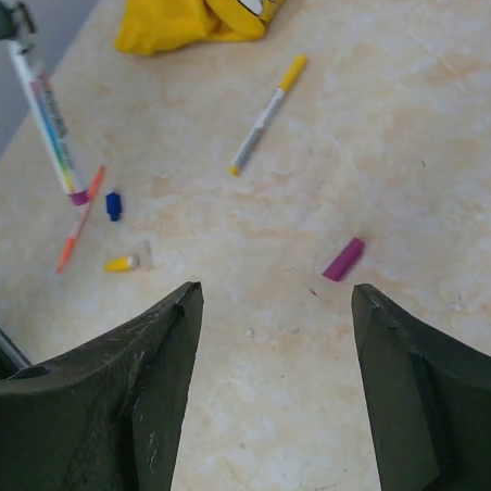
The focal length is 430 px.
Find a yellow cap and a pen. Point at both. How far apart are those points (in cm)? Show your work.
Yellow cap: at (300, 62), depth: about 43.2 cm
Pen: at (265, 116), depth: about 42.7 cm
Gap in the image plane: about 6.7 cm
Depth gap = 43.2 - 42.7 = 0.5 cm
Total distance = sqrt(gap in the image plane^2 + depth gap^2) = sqrt(6.7^2 + 0.5^2) = 6.7 cm
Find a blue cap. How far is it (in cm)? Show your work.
Location: (113, 203)
Edges: (112, 191), (115, 221)
Size in pixels = sqrt((115 - 112)^2 + (221 - 191)^2) = 30 px
True size: about 3.4 cm
Depth = focal length * true size / size in pixels = 430 * 3.4 / 30 = 48.7 cm
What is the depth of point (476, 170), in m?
0.33
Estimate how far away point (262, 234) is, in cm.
39.8
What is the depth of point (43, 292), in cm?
49.6
